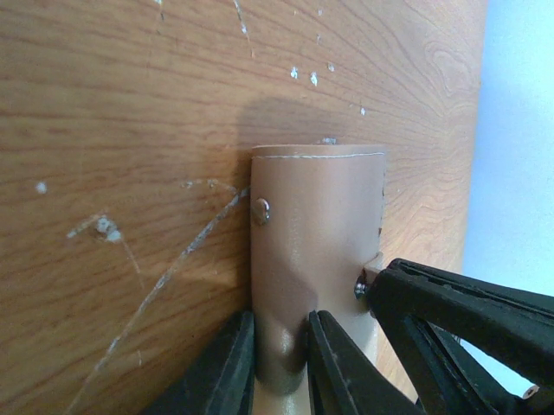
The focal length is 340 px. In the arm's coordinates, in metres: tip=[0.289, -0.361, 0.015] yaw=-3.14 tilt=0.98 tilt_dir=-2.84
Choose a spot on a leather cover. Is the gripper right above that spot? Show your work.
Leather cover: pixel (322, 190)
Going straight down, the gripper lands at: (279, 332)
Error right in the picture ≈ 0.008 m
Error up in the picture ≈ 0.040 m
Picture right, in the arm's axes = (cos(yaw), sin(yaw)) = (cos(-3.14), sin(-3.14)) = (-1.000, -0.002)
Picture up, in the arm's axes = (-sin(yaw), cos(yaw)) = (0.002, -1.000)
Move = error right * picture right + error up * picture up = 0.008 * (-1.000, -0.002) + 0.040 * (0.002, -1.000) = (-0.008, -0.040) m
Goal = tip + move = (0.289, -0.361) + (-0.008, -0.040) = (0.281, -0.401) m
Distance to move = sqrt((-0.008)^2 + (-0.040)^2) = 0.041 m
Lined up (within 0.02 m)? 0.041 >= 0.02, so no
